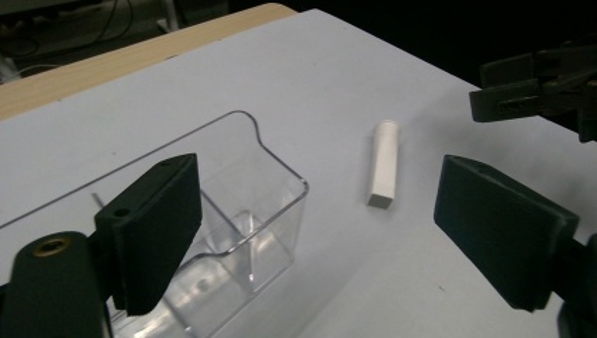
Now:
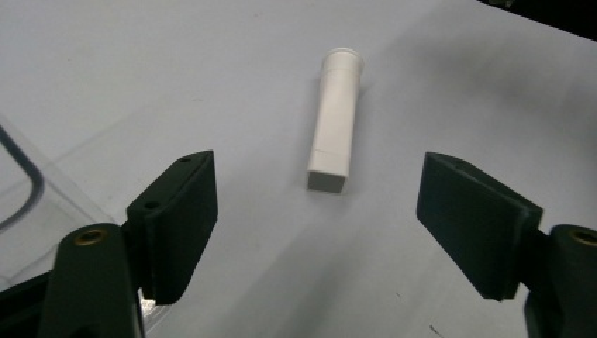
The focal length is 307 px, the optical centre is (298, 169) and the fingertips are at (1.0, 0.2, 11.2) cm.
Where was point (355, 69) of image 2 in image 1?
[396, 134]
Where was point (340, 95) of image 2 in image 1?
[388, 149]
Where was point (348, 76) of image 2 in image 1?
[393, 138]
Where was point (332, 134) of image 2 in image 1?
[384, 172]
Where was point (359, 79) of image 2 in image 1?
[398, 140]
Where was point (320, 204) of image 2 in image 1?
[375, 215]
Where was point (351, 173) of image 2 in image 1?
[395, 197]
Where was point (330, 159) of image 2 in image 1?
[383, 187]
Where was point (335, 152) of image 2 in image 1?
[386, 183]
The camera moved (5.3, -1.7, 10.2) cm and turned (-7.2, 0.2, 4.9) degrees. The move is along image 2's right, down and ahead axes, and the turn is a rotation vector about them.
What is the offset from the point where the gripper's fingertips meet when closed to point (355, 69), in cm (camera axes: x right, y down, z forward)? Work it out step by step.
Match in image 1: (396, 134)
Lens distortion: small
With the camera's turn undone = (396, 134) rotated by (7.2, -0.2, -4.9) degrees = (392, 86)
Disparity in x = 392 - 355 = 37 px
Pixels from centre = 392 - 298 = 94 px
Depth = (focal length · move right - pixels from centre · move ahead) / disparity = (307 · 5.3 - 94 · 10.2) / 37 = (1627.1 - 958.8) / 37 = 668.3 / 37 = 18.1 cm
Right of the camera = (x - centre x) · depth / focal length = (355 - 298) · 18.1 / 307 = 3.4 cm
Down from the camera = (y - centre y) · depth / focal length = (69 - 169) · 18.1 / 307 = -5.9 cm
Offset = (right, down, depth) - fingertips = (3.4, -5.9, 18.1) - (1.0, 0.2, 11.2) = (2.4, -6.1, 6.9) cm
If I closed now, would that point be between the fingertips? no
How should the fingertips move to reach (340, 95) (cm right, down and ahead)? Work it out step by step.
Match in image 1: (388, 149)
Lens distortion: small
With the camera's turn undone = (388, 149) rotated by (7.2, -0.2, -4.9) degrees = (385, 102)
Disparity in x = 385 - 340 = 45 px
Pixels from centre = 385 - 298 = 87 px
Depth = (focal length · move right - pixels from centre · move ahead) / disparity = (307 · 5.3 - 87 · 10.2) / 45 = (1627.1 - 887.4) / 45 = 739.7 / 45 = 16.4 cm
Right of the camera = (x - centre x) · depth / focal length = (340 - 298) · 16.4 / 307 = 2.2 cm
Down from the camera = (y - centre y) · depth / focal length = (95 - 169) · 16.4 / 307 = -4.0 cm
Offset = (right, down, depth) - fingertips = (2.2, -4.0, 16.4) - (1.0, 0.2, 11.2) = (1.2, -4.2, 5.2) cm
If I closed now, would that point be between the fingertips? no
